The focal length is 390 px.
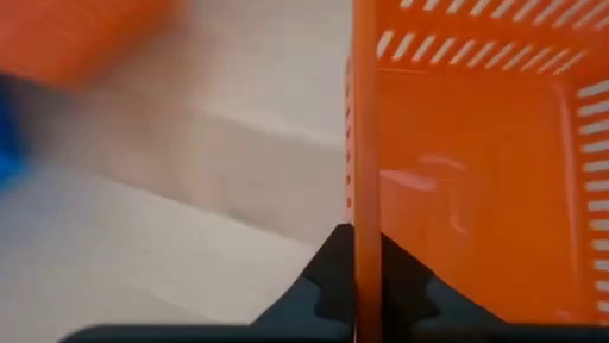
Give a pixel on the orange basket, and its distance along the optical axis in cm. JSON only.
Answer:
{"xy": [366, 218], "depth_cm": 7.9}

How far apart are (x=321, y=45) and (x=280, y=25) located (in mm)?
26

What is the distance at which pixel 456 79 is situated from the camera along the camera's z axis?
0.614 ft

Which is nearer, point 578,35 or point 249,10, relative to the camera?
point 578,35

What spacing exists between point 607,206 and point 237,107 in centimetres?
18.2

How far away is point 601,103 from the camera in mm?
174

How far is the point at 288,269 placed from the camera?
0.17 metres

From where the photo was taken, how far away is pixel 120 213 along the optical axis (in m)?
0.19

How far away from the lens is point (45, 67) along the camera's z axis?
19.7cm

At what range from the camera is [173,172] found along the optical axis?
19.4 cm

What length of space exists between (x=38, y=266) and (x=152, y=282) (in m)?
0.06

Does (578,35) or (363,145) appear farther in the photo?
(578,35)

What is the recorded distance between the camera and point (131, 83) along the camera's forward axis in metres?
0.21

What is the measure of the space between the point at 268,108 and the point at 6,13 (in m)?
0.12

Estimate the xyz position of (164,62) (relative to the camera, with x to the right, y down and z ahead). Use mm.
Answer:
(-75, -59, 211)

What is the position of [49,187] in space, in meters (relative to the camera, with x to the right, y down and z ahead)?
(-0.134, 0.009, 0.207)

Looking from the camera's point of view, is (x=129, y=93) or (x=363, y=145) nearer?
(x=363, y=145)

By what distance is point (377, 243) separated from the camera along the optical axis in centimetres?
7.7
